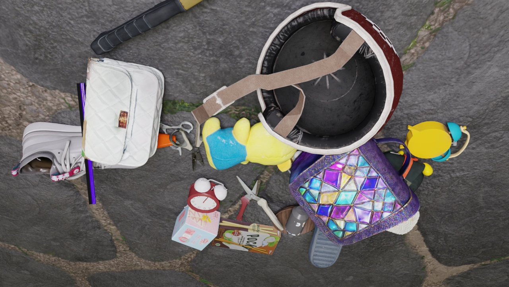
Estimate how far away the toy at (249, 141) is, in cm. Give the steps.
Edges: (204, 148), (296, 149)
Actual size across the view: about 19.5 cm
Apparent size = sqrt((296 - 204)^2 + (149 - 148)^2) = 92 px
Focal length: about 360 px
Distance = focal length * actual size / apparent size = 360 * 19.5 / 92 = 76.3 cm
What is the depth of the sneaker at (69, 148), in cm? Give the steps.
Edges: (22, 153), (135, 167)
Actual size across the view: about 24.7 cm
Apparent size = sqrt((135 - 22)^2 + (167 - 153)^2) = 114 px
Distance = focal length * actual size / apparent size = 360 * 24.7 / 114 = 78.0 cm
